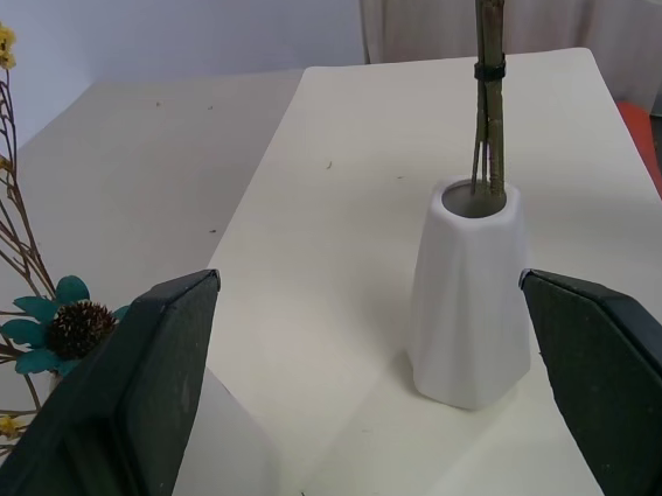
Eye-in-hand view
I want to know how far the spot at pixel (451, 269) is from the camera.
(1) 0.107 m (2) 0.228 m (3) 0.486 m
(2)
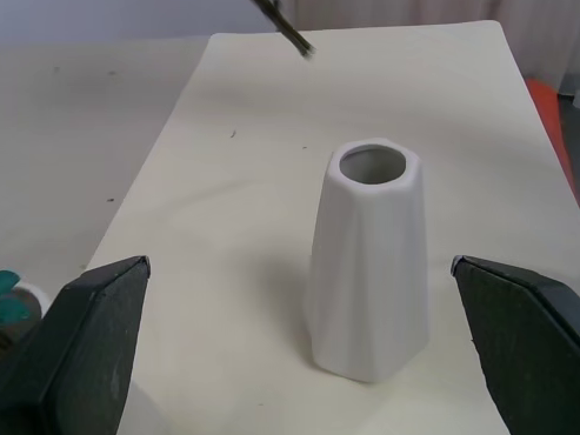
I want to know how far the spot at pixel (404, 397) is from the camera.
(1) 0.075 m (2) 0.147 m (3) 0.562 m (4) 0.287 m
(4)
